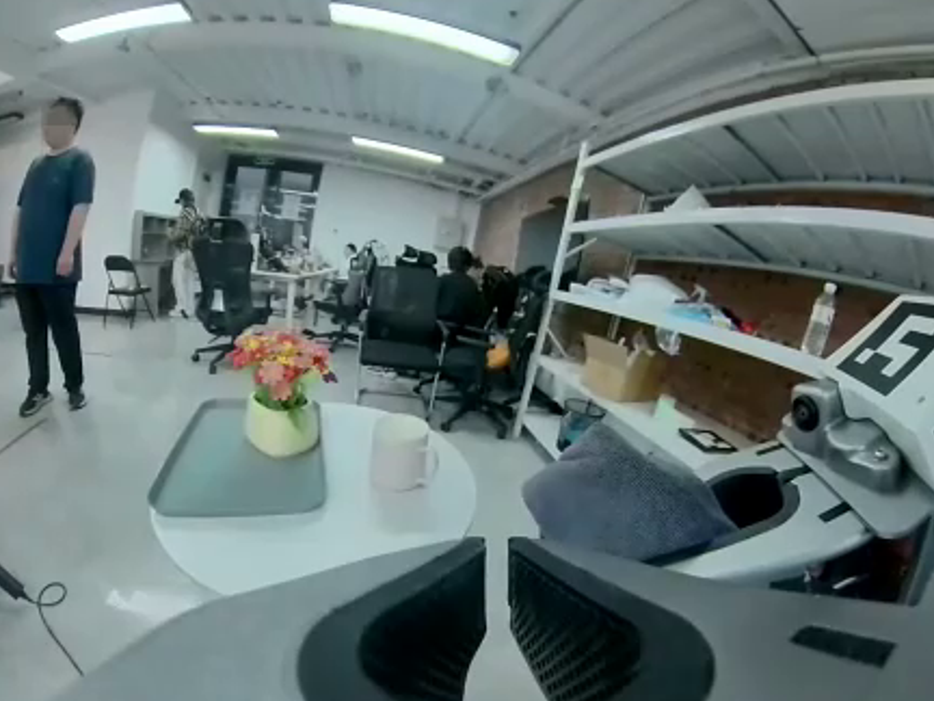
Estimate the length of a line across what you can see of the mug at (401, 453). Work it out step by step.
True span ≈ 8.2 cm
Endpoints: (372, 453), (431, 453)
Span in pixels = 431 − 372 = 59 px
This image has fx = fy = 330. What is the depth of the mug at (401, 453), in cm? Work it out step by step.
Distance from the camera = focal length × true span / span in pixels = 330 × 8.2 / 59 = 45.9 cm
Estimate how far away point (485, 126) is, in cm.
332.8
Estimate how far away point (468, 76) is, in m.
2.146
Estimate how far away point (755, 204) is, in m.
1.267
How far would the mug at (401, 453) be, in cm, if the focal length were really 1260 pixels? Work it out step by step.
Distance from the camera = focal length × true span / span in pixels = 1260 × 8.2 / 59 = 175.1 cm
